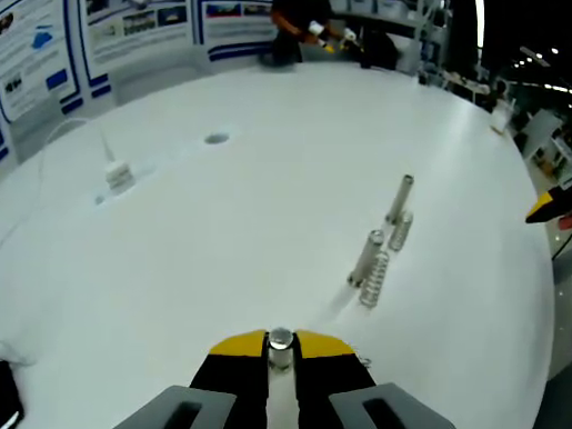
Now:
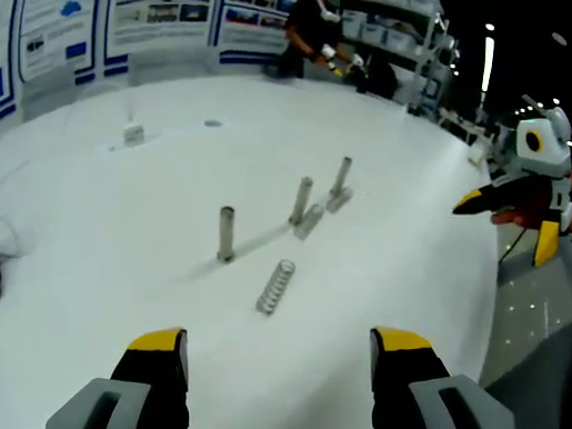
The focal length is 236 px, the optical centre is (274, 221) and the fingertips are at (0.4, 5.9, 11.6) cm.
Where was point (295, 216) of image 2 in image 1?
[359, 276]
